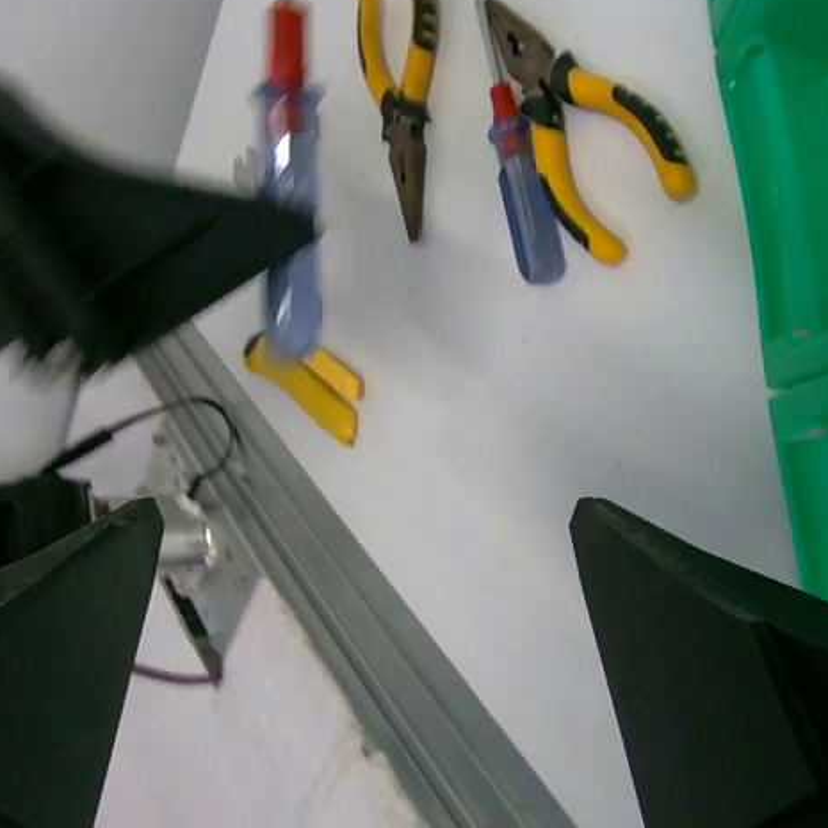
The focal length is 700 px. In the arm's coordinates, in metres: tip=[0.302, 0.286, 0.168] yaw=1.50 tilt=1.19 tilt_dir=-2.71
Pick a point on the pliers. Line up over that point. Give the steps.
Pliers: at (552, 81)
Where the gripper would land: (727, 497)
Gap right in the image ≈ -0.057 m
Gap up in the image ≈ 0.186 m
Image right, in the arm's axes = (cos(yaw), sin(yaw)) = (cos(1.50), sin(1.50)) = (0.071, 0.997)
Image up, in the arm's axes = (-sin(yaw), cos(yaw)) = (-0.997, 0.071)
Move = gap right × image right + gap up × image up = -0.057 × (0.071, 0.997) + 0.186 × (-0.997, 0.071) = (-0.189, -0.044) m
New position = tip + move = (0.302, 0.286) + (-0.189, -0.044) = (0.113, 0.242) m
Distance to move = √((-0.189)² + (-0.044)²) = 0.194 m
Lined up before moving (within 0.02 m)? 0.194 ≥ 0.02, so no
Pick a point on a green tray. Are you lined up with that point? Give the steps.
Green tray: at (825, 54)
Where the gripper would land: (727, 497)
Gap right in the image ≈ 0.051 m
Gap up in the image ≈ 0.145 m
Image right, in the arm's axes = (cos(yaw), sin(yaw)) = (cos(1.50), sin(1.50)) = (0.071, 0.997)
Image up, in the arm's axes = (-sin(yaw), cos(yaw)) = (-0.997, 0.071)
Move = gap right × image right + gap up × image up = 0.051 × (0.071, 0.997) + 0.145 × (-0.997, 0.071) = (-0.141, 0.061) m
New position = tip + move = (0.302, 0.286) + (-0.141, 0.061) = (0.161, 0.347) m
Distance to move = √((-0.141)² + 0.061²) = 0.154 m
Lined up (within 0.02 m)? 0.154 ≥ 0.02, so no
